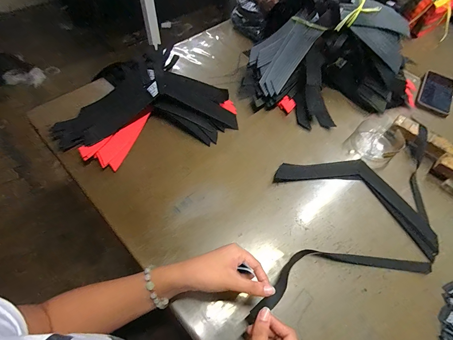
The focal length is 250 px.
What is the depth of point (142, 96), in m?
0.457
